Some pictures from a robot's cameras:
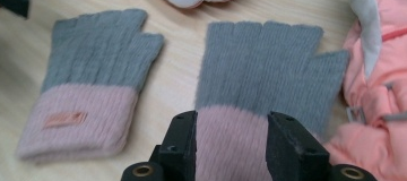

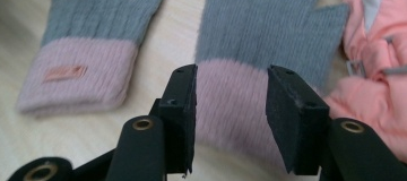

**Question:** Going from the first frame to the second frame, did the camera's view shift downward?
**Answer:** yes

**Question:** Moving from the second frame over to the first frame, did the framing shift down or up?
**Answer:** up

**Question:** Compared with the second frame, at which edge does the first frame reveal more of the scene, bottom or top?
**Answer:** top

